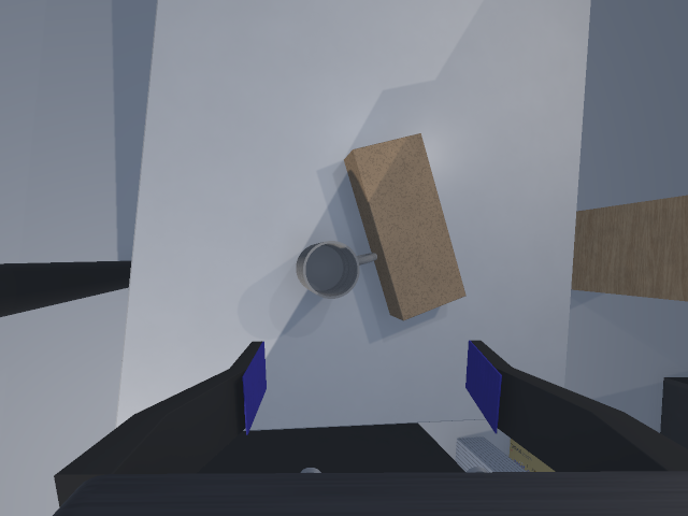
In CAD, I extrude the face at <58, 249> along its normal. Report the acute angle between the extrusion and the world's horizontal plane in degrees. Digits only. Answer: 90
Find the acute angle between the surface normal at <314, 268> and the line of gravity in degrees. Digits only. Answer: 0
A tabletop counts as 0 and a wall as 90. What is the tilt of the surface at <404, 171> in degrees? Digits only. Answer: 0
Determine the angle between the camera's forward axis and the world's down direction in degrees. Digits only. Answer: 15
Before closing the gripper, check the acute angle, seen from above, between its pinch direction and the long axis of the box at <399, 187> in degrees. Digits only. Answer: 73
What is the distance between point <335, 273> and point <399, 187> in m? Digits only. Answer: 0.152
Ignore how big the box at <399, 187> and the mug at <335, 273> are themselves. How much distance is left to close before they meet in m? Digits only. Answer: 0.009
